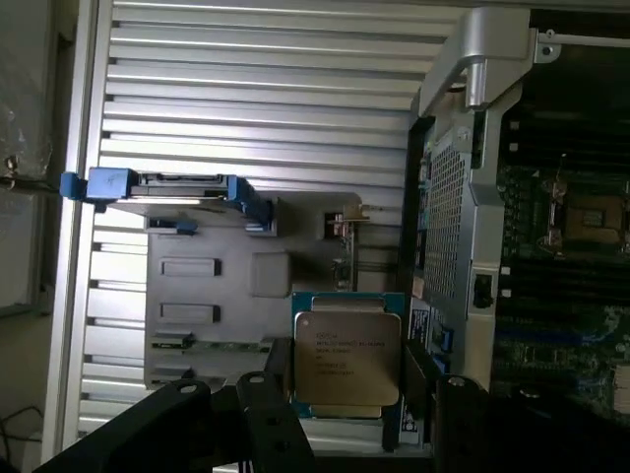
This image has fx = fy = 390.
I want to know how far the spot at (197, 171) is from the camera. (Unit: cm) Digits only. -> 41.0
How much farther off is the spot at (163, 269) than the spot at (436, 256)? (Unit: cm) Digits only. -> 8.8
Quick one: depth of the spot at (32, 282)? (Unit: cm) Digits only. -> 118.0
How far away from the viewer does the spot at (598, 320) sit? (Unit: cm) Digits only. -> 36.7
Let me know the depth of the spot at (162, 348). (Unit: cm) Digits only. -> 37.4
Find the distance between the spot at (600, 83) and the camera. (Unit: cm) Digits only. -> 28.3
